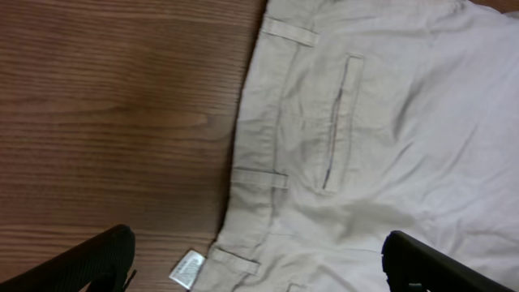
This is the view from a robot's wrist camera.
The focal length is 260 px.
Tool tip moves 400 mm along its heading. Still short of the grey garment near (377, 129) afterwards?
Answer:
no
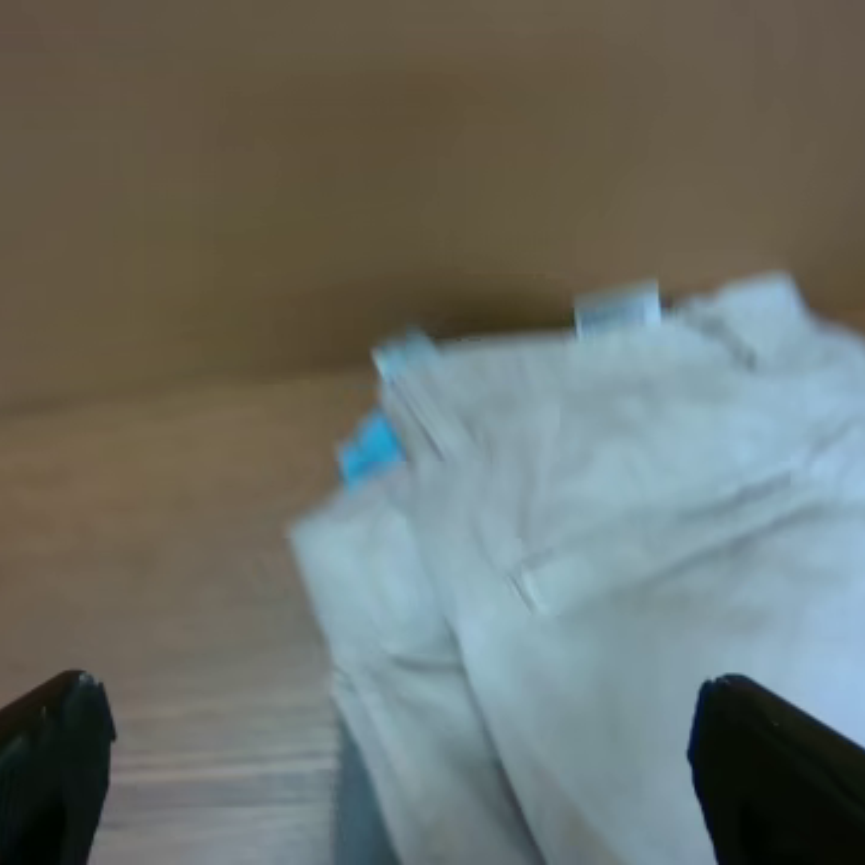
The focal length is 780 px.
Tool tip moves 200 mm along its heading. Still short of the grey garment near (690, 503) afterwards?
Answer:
no
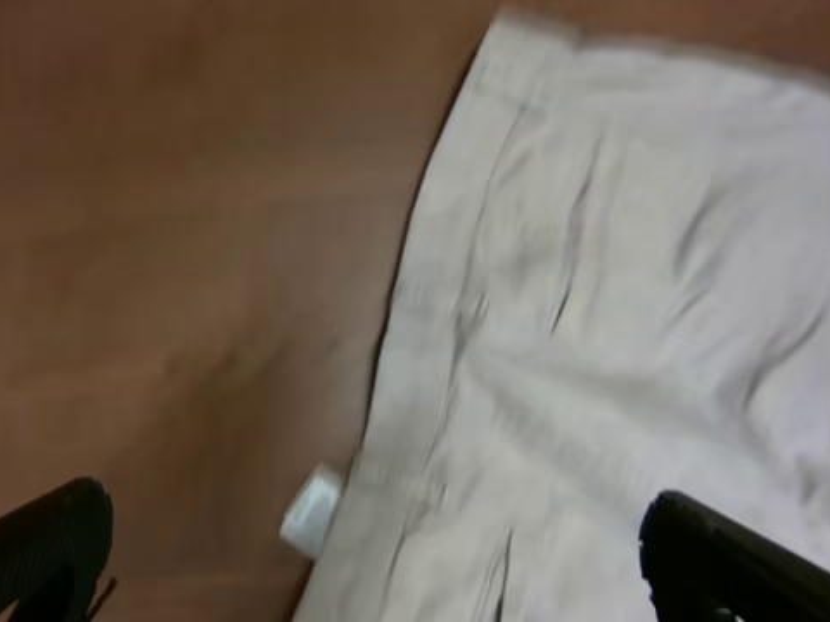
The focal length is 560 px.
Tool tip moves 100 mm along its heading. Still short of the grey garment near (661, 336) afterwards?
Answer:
yes
